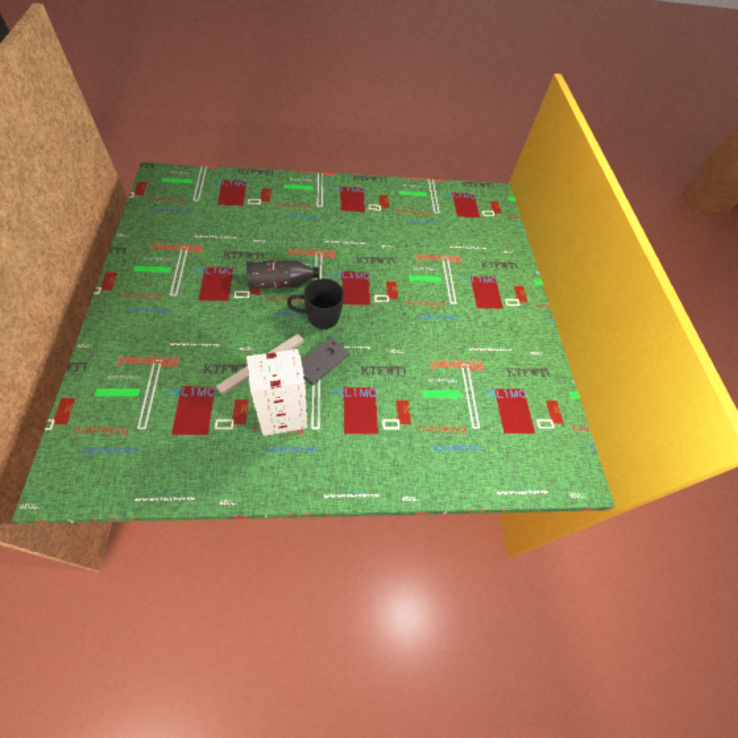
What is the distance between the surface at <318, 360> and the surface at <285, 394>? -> 0.239 m
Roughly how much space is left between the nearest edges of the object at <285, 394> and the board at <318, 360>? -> 0.040 m
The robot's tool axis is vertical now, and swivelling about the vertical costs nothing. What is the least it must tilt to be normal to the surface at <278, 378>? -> 1 deg
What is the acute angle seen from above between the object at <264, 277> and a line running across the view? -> 8 deg
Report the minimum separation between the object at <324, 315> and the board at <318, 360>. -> 0.029 m
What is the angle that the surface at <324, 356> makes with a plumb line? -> 83 deg
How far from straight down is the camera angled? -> 32 deg
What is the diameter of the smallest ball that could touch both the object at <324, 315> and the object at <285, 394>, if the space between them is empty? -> 0.187 m
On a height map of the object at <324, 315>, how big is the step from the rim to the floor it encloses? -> 0.082 m
